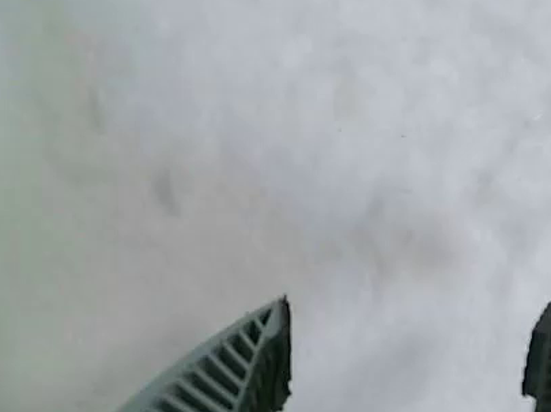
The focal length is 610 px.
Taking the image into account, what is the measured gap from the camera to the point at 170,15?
0.505ft

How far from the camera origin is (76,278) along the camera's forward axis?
0.16m

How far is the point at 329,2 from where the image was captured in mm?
147

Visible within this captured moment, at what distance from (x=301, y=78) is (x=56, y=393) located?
9.9cm

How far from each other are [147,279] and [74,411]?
3.8 cm

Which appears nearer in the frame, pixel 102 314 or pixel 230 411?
pixel 230 411

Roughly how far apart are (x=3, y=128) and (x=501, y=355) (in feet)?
0.44

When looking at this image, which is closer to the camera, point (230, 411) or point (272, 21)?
point (230, 411)

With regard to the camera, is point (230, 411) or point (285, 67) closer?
point (230, 411)

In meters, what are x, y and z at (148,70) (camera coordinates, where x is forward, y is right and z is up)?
(0.155, -0.031, 0.034)

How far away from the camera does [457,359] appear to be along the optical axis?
14.2 centimetres

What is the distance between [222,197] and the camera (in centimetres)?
15.2

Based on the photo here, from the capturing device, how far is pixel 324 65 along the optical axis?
0.483 ft

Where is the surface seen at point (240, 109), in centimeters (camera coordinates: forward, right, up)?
(15.1, -0.9, 2.4)

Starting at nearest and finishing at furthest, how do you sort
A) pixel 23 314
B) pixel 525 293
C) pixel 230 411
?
pixel 230 411 → pixel 525 293 → pixel 23 314

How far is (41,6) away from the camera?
160 mm

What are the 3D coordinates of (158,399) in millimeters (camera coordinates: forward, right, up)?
(93, -17, -29)

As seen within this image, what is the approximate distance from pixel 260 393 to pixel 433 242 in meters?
0.06

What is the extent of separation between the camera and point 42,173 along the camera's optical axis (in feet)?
0.52

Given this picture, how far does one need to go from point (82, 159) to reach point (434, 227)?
0.09 m

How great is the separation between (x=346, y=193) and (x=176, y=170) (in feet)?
0.14

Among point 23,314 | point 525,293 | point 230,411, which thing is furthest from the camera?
point 23,314

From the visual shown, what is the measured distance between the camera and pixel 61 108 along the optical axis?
0.521ft
